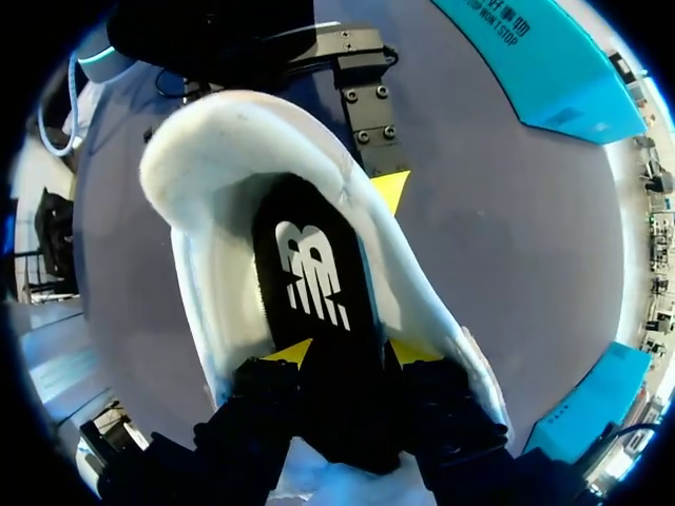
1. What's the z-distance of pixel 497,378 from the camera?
6.4 inches
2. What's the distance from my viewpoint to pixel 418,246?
6.0 inches
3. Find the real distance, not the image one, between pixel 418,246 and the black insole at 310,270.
3.2 inches
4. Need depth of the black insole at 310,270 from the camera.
4.2 inches
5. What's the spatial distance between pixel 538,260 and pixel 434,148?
5.7 inches
